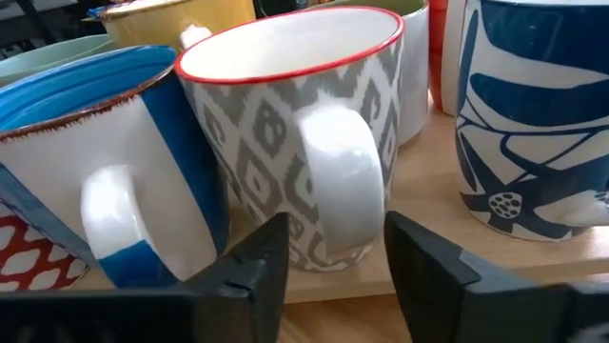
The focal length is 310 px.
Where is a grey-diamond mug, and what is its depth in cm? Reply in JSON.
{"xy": [296, 124], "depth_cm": 9.1}
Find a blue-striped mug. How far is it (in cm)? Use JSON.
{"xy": [105, 171], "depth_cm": 10.0}
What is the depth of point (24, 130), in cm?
8.7
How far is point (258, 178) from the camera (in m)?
0.11
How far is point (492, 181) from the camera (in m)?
0.13
